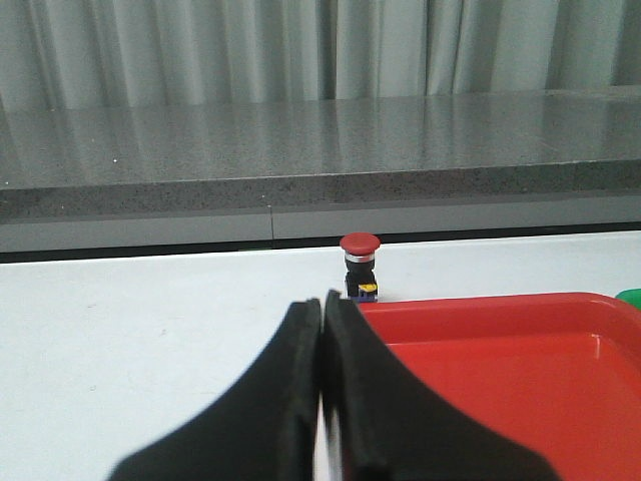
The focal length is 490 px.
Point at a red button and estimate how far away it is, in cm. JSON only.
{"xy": [357, 243], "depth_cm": 46.8}
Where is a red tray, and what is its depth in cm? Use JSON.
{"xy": [542, 368], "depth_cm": 40.5}
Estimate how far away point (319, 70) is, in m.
1.109
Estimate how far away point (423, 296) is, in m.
0.520
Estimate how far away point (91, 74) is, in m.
1.080
